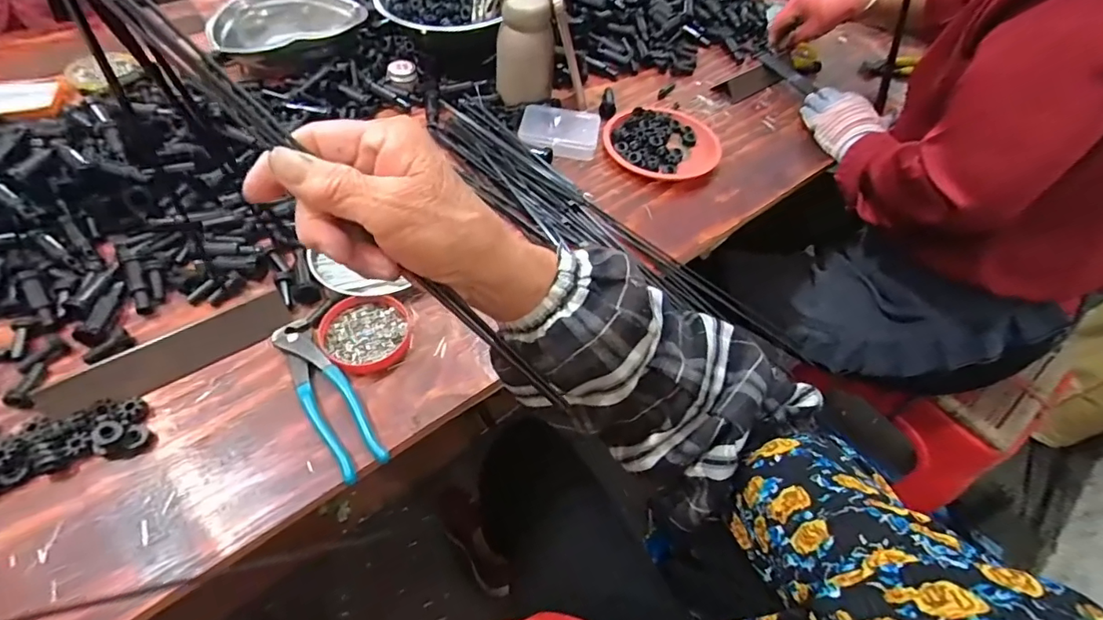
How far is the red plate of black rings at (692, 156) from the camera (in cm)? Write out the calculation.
Edges: (602, 129), (721, 159)
True span parallel to the image plane ≈ 16.9 cm
Span in the image = √((721 − 602)² + (159 − 129)²) = 123 px
Focal length ≈ 510 px
Depth = focal length × true span / span in the image = 510 × 16.9 / 123 = 70.1 cm
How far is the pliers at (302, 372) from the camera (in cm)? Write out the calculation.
Edges: (273, 333), (357, 481)
True span parallel to the image plane ≈ 14.6 cm
Span in the image = √((357 − 273)² + (481 − 333)²) = 170 px
Depth = focal length × true span / span in the image = 510 × 14.6 / 170 = 43.8 cm
